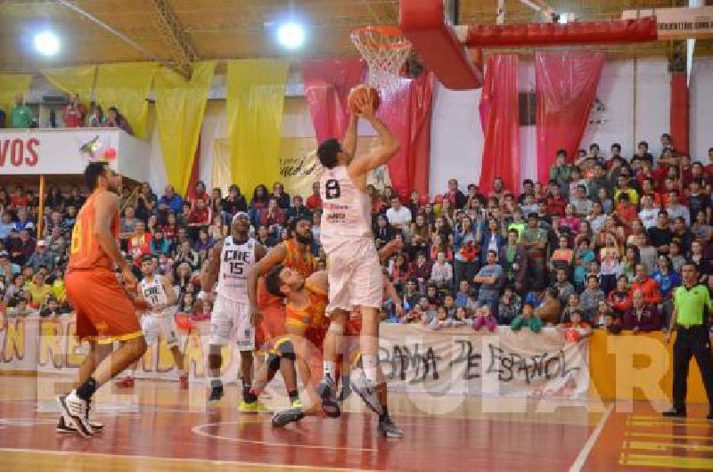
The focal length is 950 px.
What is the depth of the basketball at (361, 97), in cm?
764.1
